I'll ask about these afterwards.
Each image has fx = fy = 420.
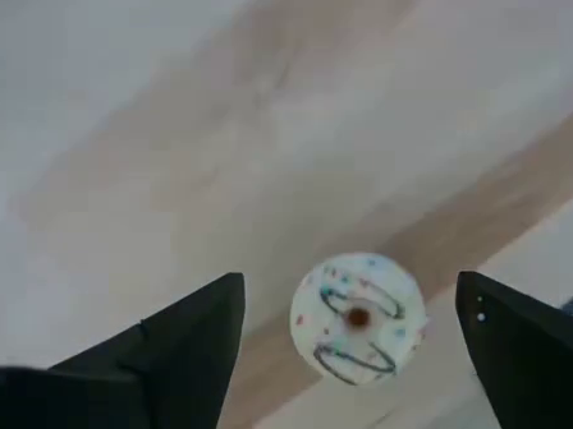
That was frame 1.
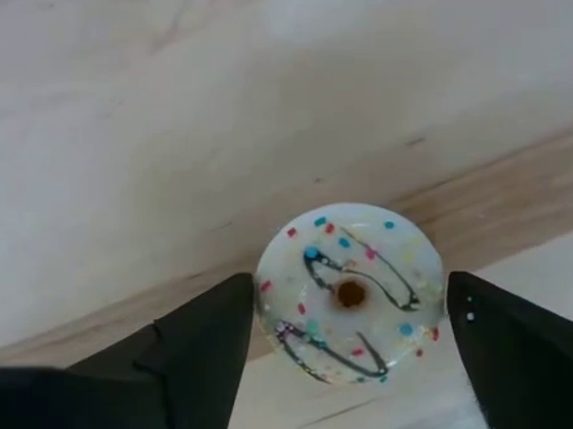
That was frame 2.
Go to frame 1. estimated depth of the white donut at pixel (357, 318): 14.4 cm.
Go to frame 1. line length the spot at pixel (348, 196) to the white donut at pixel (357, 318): 4.9 cm.
